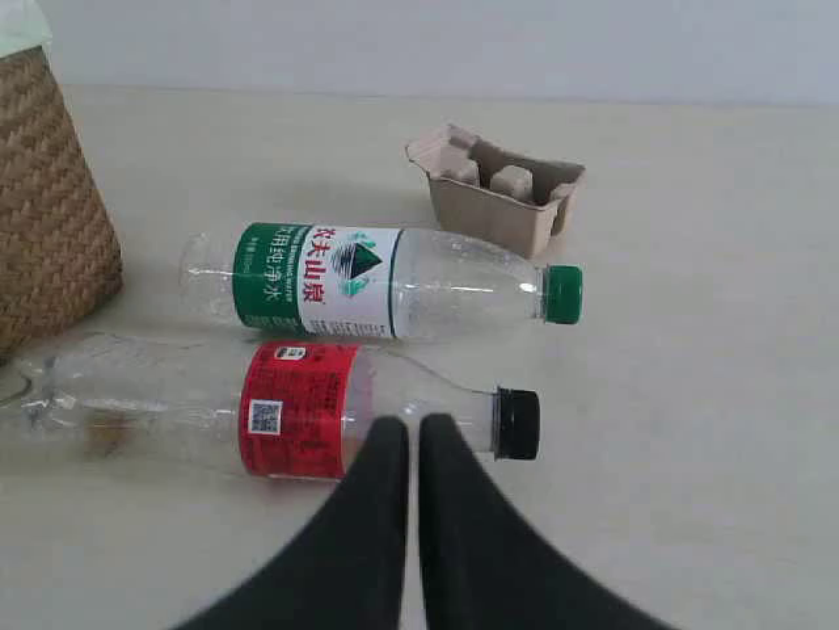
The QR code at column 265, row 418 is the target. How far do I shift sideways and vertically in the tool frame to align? left by 64 millimeters, then down by 79 millimeters
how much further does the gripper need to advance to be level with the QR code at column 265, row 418 ~142 millimeters
